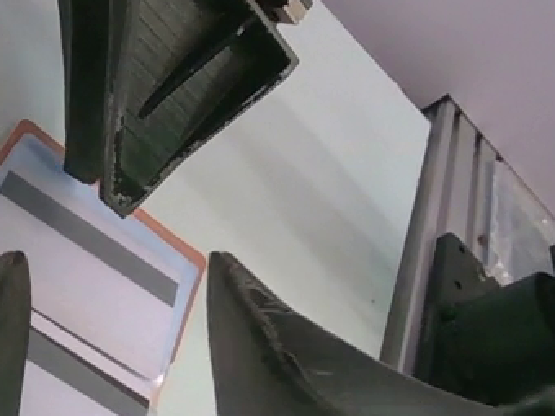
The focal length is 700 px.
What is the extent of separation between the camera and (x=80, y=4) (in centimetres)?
24.8

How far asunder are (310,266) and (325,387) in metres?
0.312

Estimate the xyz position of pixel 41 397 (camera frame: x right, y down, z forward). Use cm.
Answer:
(-7.4, 6.0, 21.3)

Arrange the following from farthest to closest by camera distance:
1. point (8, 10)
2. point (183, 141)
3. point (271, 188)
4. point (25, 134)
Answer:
point (271, 188) → point (8, 10) → point (25, 134) → point (183, 141)

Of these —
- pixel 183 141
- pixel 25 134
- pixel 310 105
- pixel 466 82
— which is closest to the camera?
pixel 183 141

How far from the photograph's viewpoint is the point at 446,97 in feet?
2.303

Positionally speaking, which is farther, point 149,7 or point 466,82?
point 466,82

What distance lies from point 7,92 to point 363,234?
244 mm

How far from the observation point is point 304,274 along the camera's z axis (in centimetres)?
38.6

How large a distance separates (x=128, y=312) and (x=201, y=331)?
0.049 metres

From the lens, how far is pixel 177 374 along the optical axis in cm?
28.3

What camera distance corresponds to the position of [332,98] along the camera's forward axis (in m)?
0.521

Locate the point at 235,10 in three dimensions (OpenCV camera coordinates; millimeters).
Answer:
(-14, -65, 230)

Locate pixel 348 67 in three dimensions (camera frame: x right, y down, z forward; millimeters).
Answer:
(52, -110, 571)

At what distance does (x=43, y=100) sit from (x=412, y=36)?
1.490 ft

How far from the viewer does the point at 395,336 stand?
1.396ft

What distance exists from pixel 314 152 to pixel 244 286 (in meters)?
0.345

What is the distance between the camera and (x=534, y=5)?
644 mm

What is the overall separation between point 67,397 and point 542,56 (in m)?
0.566

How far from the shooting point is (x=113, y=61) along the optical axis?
0.721ft

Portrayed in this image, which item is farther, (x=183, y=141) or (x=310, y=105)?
(x=310, y=105)

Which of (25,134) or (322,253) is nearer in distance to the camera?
(25,134)

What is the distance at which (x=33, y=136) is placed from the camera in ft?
0.899
